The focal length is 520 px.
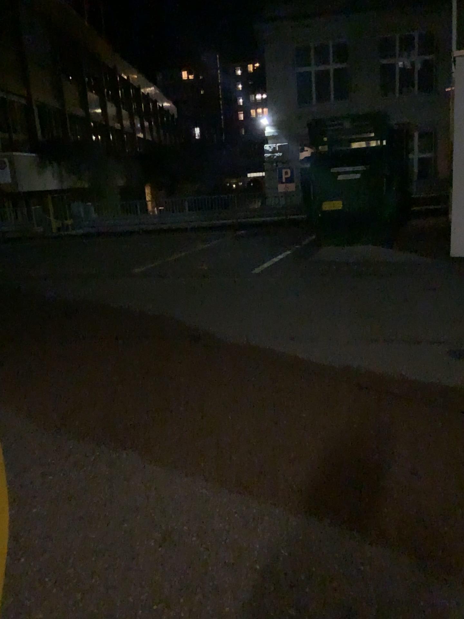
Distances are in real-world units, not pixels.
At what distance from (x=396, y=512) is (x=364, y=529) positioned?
200 mm

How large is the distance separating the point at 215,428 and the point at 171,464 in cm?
49

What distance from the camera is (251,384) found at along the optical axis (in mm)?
4035

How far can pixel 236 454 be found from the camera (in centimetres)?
296

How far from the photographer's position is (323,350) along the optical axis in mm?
4766

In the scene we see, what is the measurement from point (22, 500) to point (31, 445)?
0.64 m

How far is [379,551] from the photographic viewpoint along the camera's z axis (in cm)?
210

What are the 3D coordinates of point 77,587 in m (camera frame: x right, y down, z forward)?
(-0.60, 1.11, 2.00)

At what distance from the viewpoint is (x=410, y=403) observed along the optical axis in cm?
352

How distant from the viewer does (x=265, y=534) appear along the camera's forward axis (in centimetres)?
226

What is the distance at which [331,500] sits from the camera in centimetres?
246

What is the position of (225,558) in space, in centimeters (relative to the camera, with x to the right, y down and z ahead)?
(-3, 105, 212)

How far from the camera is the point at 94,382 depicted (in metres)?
4.25

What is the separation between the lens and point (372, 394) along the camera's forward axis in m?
3.74

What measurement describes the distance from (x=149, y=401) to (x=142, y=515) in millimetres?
1387

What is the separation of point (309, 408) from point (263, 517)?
1.26 meters

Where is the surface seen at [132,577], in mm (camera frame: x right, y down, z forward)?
(-387, 1087, 2037)
